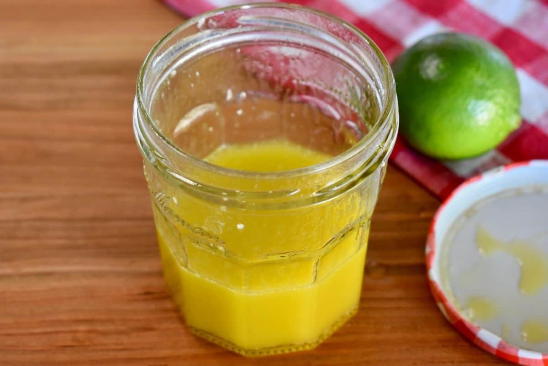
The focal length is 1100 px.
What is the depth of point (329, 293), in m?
0.372
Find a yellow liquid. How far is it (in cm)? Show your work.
Position in the image: (256, 278)
Edges: (162, 264), (363, 261)
Span in the image = √((363 - 162)² + (264 - 261)²) = 201 px
Physical span ≈ 6.6 cm
Distance = focal length · physical span / span in the image = 1100 · 6.6 / 201 = 36.1 cm
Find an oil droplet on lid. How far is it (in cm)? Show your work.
Position in the image: (481, 309)
Edges: (466, 306), (497, 311)
Span in the image = √((497 - 466)² + (311 - 306)²) = 31 px
Physical span ≈ 1.1 cm
Distance = focal length · physical span / span in the image = 1100 · 1.1 / 31 = 39.0 cm
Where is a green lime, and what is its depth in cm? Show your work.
Position in the image: (455, 95)
Edges: (406, 49), (503, 139)
Span in the image = √((503 - 406)² + (139 - 49)²) = 132 px
Physical span ≈ 4.9 cm
Distance = focal length · physical span / span in the image = 1100 · 4.9 / 132 = 40.8 cm
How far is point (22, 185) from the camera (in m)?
0.422
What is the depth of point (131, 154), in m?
0.433
